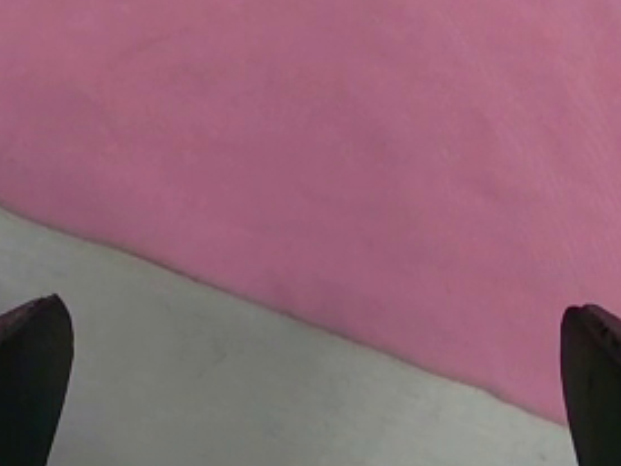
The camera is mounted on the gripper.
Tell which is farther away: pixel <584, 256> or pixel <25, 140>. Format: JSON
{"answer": "pixel <584, 256>"}
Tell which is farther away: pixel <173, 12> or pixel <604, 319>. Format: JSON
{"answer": "pixel <173, 12>"}
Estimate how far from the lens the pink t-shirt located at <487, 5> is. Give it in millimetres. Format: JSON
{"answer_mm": 226}
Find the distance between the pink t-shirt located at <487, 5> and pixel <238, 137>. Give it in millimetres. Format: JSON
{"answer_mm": 75}
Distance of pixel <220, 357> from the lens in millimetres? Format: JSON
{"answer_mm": 211}
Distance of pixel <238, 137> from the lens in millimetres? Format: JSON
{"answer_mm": 207}
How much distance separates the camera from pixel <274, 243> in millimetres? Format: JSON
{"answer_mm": 212}
